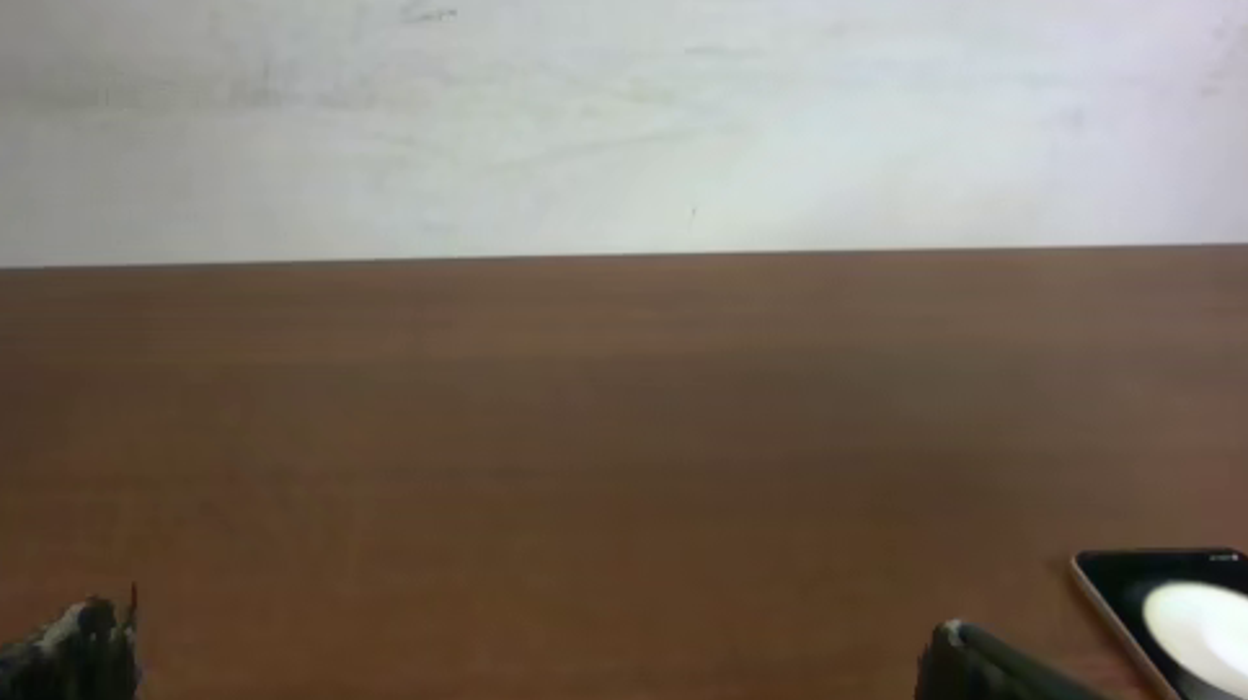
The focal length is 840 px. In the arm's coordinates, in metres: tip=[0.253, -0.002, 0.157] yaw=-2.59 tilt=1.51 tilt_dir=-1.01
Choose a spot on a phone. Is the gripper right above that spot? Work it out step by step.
Phone: at (1182, 592)
Spot straight below the gripper: below the image
Error right in the image ≈ 0.247 m
Error up in the image ≈ 0.174 m
Image right, in the arm's axes = (cos(yaw), sin(yaw)) = (cos(-2.59), sin(-2.59)) = (-0.852, -0.524)
Image up, in the arm's axes = (-sin(yaw), cos(yaw)) = (0.524, -0.852)
Move = error right × image right + error up × image up = 0.247 × (-0.852, -0.524) + 0.174 × (0.524, -0.852) = (-0.119, -0.278) m
Target = tip + move = (0.253, -0.002) + (-0.119, -0.278) = (0.134, -0.280) m
Distance to move = √((-0.119)² + (-0.278)²) = 0.302 m
Lined up (within 0.02 m)? 0.302 ≥ 0.02, so no
